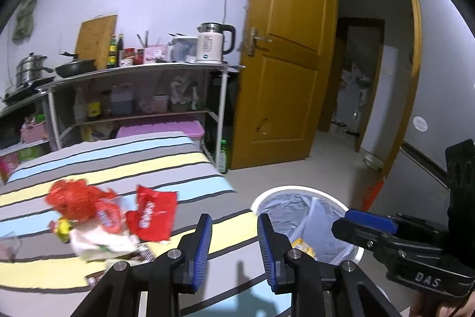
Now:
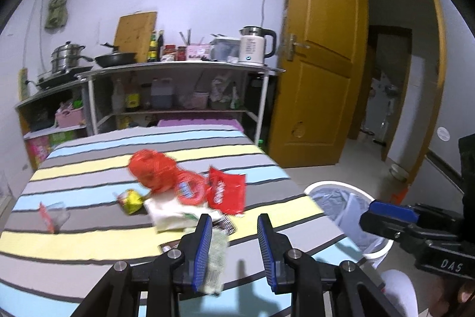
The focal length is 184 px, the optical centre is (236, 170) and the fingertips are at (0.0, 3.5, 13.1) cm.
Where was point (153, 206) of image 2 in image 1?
[75, 237]
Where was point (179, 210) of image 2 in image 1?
[98, 241]
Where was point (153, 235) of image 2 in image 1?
[84, 265]
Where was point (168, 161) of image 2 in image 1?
[82, 190]
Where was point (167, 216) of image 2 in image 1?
[85, 249]
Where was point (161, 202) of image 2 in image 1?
[83, 232]
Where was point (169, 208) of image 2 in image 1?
[91, 237]
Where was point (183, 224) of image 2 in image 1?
[102, 255]
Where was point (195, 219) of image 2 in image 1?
[110, 251]
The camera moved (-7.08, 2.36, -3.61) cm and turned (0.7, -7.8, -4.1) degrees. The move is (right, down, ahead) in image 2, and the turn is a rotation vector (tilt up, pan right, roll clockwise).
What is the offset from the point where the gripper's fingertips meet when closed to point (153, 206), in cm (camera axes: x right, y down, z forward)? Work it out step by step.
Match in image 1: (75, 237)
Lens distortion: too large to triangulate
Depth: about 19.3 cm
Right of the camera: about -9.5 cm
Down from the camera: about 4.1 cm
Offset = (right, down, depth) - fingertips = (-9.5, 4.1, 19.3) - (0.0, 3.5, 13.1) = (-9.5, 0.6, 6.2) cm
Would the fingertips close on that exact spot? no
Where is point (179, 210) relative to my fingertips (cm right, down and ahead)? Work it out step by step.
Match in image 1: (98, 241)
Lens distortion: too large to triangulate
Depth: about 20.6 cm
Right of the camera: about -6.7 cm
Down from the camera: about 4.7 cm
Offset = (right, down, depth) - fingertips = (-6.7, 4.7, 20.6) - (0.0, 3.5, 13.1) = (-6.7, 1.2, 7.5) cm
Would the fingertips close on that exact spot? no
